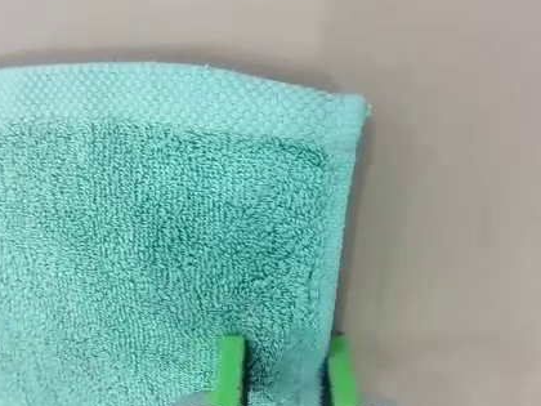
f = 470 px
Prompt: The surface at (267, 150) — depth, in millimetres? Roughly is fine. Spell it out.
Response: one hundred twenty-six millimetres

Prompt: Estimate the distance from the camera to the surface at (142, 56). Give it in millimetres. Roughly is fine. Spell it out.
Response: one hundred twenty-three millimetres

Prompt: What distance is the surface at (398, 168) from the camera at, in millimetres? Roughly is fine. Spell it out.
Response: one hundred twenty-four millimetres

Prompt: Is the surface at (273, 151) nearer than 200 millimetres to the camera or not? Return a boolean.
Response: true

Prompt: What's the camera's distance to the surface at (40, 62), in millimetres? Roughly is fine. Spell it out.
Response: one hundred twenty-seven millimetres

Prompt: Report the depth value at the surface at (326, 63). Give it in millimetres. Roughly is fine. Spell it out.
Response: one hundred seventeen millimetres

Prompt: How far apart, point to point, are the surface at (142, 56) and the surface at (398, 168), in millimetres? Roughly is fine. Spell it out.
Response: seventy-eight millimetres

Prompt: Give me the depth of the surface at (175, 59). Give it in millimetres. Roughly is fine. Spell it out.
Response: one hundred twenty-two millimetres

